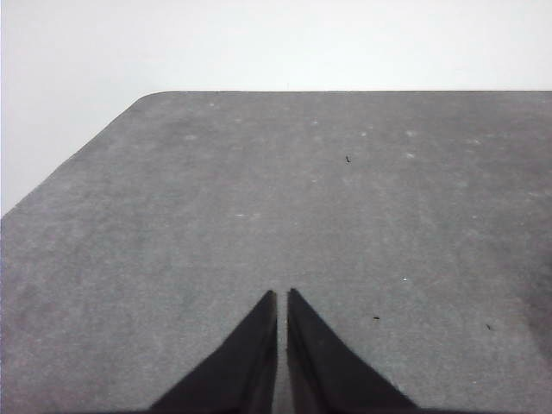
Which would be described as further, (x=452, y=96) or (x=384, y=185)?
(x=452, y=96)

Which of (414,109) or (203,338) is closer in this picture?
(203,338)

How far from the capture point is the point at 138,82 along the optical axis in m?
0.707

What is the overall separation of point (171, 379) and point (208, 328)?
0.041m

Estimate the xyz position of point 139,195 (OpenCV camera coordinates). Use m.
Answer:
(-0.149, -0.013, 0.409)

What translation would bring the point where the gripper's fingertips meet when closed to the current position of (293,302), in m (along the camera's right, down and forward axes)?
(0.002, -0.002, -0.011)

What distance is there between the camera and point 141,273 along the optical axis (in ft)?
1.008

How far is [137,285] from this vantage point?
0.297m

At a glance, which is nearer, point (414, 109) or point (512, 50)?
point (414, 109)

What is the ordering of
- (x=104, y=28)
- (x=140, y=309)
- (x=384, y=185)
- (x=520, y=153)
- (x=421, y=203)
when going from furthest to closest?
(x=104, y=28), (x=520, y=153), (x=384, y=185), (x=421, y=203), (x=140, y=309)

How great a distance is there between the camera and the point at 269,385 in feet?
0.337

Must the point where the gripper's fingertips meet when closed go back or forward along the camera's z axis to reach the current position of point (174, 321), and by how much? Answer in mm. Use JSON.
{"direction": "forward", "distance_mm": 144}

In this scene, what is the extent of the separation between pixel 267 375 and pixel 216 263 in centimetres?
22.4

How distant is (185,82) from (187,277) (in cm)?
49.9

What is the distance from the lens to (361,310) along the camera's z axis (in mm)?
272

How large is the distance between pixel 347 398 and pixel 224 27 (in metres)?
0.686

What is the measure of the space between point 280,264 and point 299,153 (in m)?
0.213

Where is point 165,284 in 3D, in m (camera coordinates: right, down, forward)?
(-0.089, 0.058, 0.298)

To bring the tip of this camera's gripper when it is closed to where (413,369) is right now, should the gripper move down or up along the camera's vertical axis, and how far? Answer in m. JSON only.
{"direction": "down", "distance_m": 0.067}

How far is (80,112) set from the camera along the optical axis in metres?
0.738

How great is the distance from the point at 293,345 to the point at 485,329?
209 mm

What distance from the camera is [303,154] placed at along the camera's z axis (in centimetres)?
48.8

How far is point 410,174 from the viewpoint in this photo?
1.439 ft

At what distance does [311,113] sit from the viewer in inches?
24.16

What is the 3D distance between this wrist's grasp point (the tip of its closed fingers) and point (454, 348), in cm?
17.1

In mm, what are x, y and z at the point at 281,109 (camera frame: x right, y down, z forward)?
(-2, -160, 636)

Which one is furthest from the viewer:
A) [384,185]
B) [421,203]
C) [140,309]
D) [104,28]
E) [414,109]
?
[104,28]
